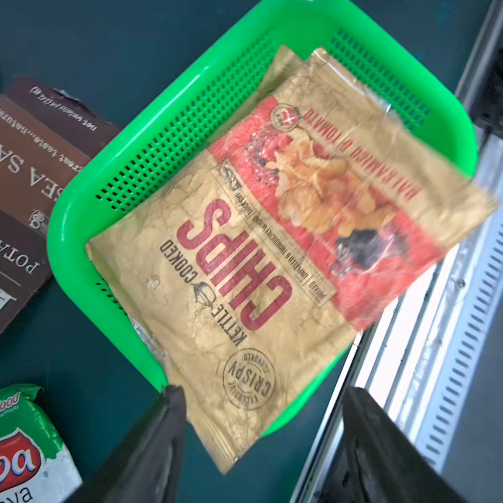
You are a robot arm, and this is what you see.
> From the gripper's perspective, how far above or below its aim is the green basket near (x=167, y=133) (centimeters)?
up 5.4 centimeters
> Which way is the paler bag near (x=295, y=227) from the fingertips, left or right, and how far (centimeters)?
right 2.8 centimeters
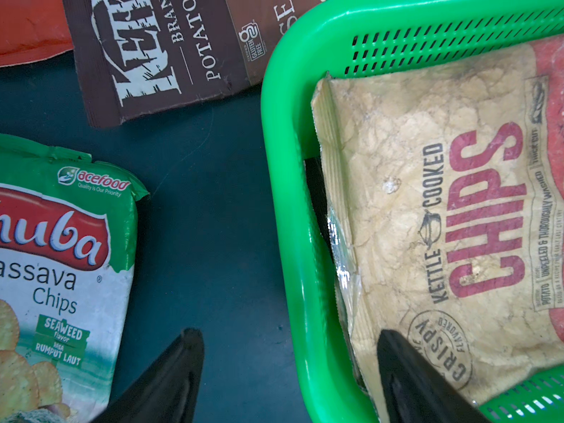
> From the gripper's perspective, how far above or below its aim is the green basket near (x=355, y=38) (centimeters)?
up 11.1 centimeters
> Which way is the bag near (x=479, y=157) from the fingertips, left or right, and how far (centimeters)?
right 12.0 centimeters
